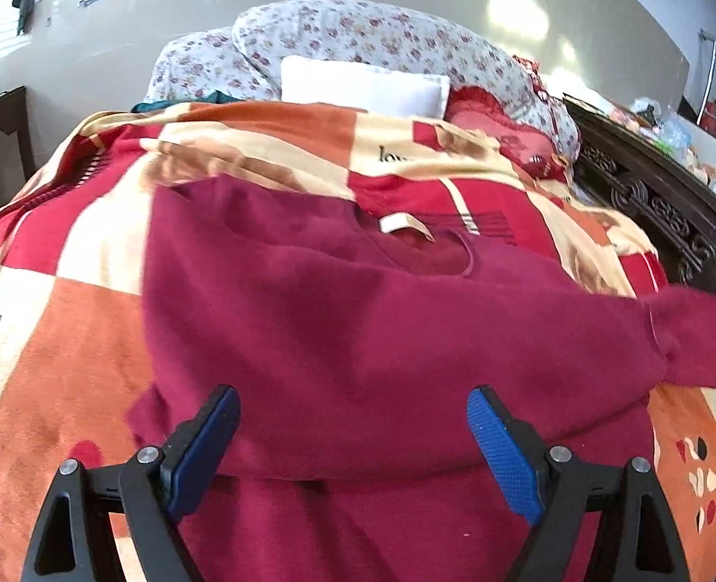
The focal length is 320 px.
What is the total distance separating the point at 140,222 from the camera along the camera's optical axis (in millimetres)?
195

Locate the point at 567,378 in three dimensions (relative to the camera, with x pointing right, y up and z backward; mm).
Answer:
(136, -56, -167)

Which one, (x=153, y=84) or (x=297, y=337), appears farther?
(x=153, y=84)

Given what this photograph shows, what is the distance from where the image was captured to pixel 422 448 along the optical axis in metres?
0.146

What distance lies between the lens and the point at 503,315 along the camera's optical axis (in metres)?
0.194

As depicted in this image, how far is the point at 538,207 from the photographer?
379 millimetres

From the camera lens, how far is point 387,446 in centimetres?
14.5

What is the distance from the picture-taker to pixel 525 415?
0.157 metres

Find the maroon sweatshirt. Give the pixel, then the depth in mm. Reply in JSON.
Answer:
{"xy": [356, 345], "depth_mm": 173}

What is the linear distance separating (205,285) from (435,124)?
1.429ft

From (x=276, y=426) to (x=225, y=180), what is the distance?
0.169 metres

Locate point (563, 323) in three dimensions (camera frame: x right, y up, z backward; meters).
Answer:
(0.147, -0.022, -0.191)

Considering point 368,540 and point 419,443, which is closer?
point 368,540

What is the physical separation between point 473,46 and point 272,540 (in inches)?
41.28

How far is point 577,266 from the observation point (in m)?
0.354

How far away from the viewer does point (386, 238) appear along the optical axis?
238 millimetres

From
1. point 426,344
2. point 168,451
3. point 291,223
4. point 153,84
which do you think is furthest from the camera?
point 153,84

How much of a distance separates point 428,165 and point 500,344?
0.965ft

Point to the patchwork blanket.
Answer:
(73, 273)
